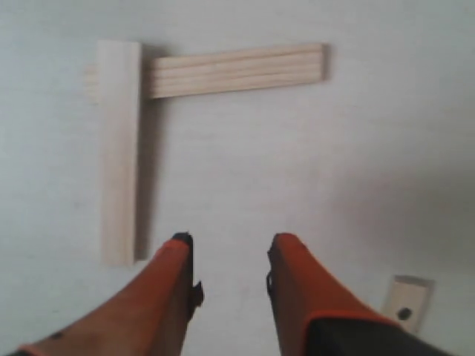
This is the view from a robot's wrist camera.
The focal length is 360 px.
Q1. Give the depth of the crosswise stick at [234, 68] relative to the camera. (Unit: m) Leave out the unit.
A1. 0.17

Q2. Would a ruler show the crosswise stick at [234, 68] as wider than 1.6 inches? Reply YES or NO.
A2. NO

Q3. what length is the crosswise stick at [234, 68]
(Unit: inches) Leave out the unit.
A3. 3

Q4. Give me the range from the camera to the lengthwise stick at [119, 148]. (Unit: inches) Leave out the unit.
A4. 7

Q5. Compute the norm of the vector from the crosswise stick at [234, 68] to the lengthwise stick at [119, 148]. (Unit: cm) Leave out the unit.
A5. 6

